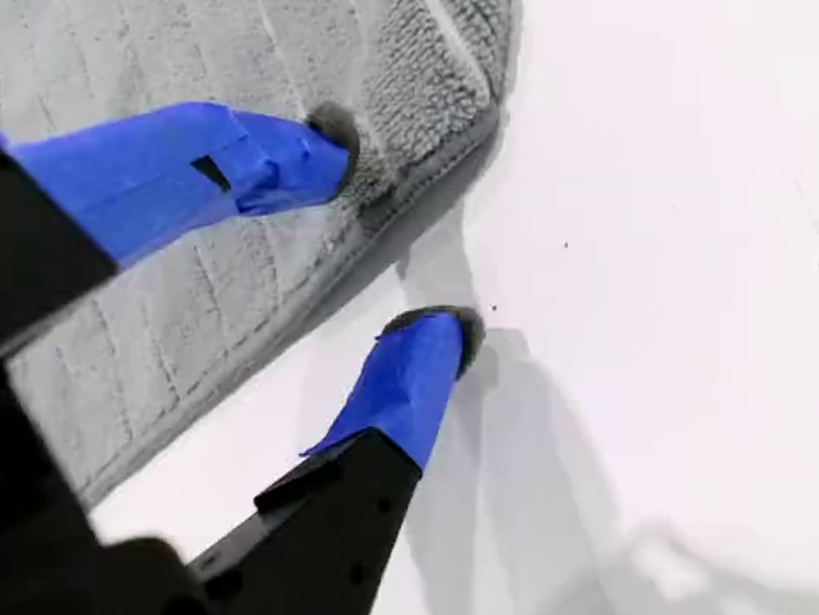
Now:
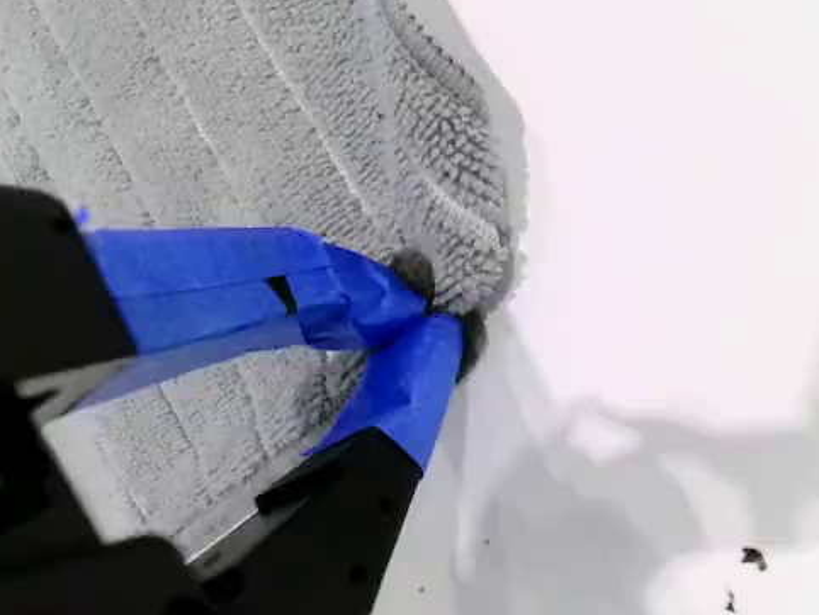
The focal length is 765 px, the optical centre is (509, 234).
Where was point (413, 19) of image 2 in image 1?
out of view
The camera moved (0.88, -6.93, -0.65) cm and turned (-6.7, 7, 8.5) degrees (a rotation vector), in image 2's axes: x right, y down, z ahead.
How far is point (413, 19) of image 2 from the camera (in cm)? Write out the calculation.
In image 1: out of view, so can't triangulate
Depth: about 14.1 cm
